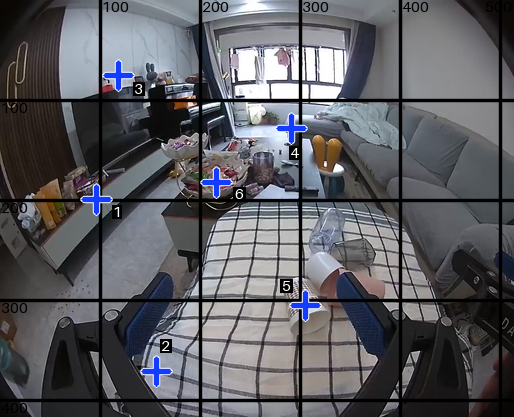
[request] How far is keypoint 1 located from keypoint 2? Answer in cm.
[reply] about 137.6 centimetres
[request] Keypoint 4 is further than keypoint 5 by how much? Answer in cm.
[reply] about 204.9 centimetres
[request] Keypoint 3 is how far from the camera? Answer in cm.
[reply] about 123.2 centimetres
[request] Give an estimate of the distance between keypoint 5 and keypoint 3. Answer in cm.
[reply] about 234.9 centimetres
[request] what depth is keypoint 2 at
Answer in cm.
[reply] about 22.7 centimetres
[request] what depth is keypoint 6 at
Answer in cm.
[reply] about 77.3 centimetres
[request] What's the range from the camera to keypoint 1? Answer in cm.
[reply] about 110.1 centimetres
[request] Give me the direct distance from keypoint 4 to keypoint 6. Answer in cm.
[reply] about 196.5 centimetres
